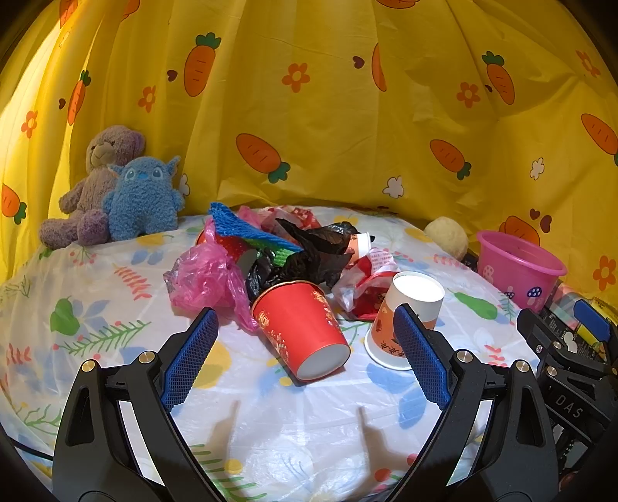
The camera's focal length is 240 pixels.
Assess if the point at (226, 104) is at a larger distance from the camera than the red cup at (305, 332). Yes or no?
Yes.

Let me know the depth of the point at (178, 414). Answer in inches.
5.3

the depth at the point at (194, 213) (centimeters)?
53.9

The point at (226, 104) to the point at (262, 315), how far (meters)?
0.457

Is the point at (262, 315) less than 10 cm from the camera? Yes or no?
No.

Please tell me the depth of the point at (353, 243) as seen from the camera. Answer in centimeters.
33.0

